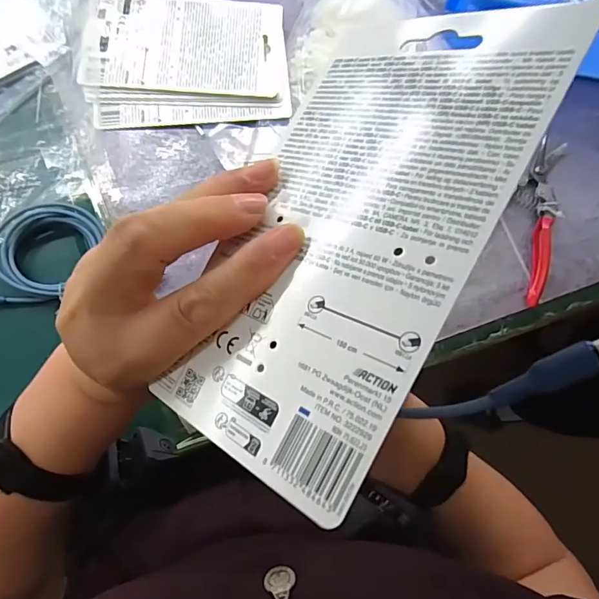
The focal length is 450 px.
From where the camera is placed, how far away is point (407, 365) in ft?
0.42

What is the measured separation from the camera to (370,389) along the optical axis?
13.2 cm

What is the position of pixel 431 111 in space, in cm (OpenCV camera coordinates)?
(4.6, -6.4, 16.4)

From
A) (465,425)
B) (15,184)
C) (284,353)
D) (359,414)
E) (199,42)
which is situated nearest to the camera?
(359,414)

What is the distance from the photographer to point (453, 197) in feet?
0.48

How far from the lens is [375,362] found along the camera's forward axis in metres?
0.14

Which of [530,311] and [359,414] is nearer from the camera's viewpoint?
[359,414]

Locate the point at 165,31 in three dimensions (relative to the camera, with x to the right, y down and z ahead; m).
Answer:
(-0.125, -0.246, 0.429)

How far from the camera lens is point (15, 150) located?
1.300 ft

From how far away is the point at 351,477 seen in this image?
125 millimetres

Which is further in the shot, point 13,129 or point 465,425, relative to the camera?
point 465,425

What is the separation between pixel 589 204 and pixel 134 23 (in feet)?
1.49

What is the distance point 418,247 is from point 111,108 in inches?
14.70

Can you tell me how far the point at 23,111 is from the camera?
403mm

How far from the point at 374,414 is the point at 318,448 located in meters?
0.02

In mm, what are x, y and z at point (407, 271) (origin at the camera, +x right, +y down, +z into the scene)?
(33, -8, 142)

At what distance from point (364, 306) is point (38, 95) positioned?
40.8 cm

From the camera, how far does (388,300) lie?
141 mm

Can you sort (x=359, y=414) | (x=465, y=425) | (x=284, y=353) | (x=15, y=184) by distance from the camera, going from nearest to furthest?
(x=359, y=414), (x=284, y=353), (x=15, y=184), (x=465, y=425)

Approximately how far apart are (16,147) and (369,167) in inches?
14.58

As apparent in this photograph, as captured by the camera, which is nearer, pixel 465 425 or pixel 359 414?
pixel 359 414

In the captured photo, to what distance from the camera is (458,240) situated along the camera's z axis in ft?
0.45

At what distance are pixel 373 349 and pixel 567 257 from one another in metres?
0.37
